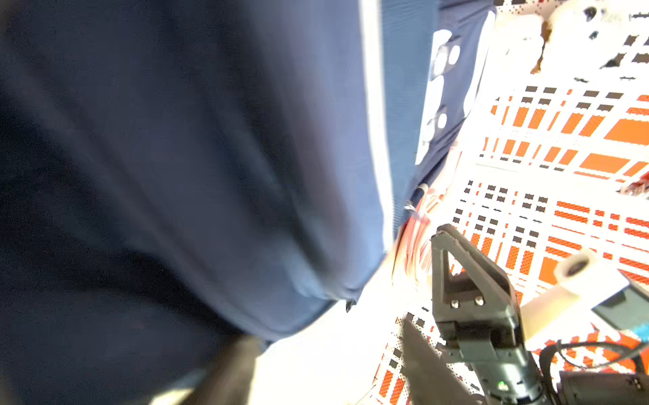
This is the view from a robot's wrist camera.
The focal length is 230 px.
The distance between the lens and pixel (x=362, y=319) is 378mm.
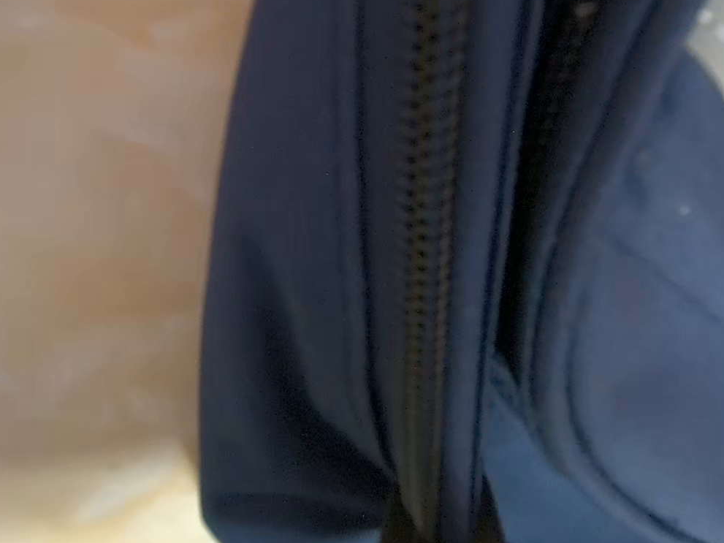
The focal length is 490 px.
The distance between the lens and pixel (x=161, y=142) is 75mm.
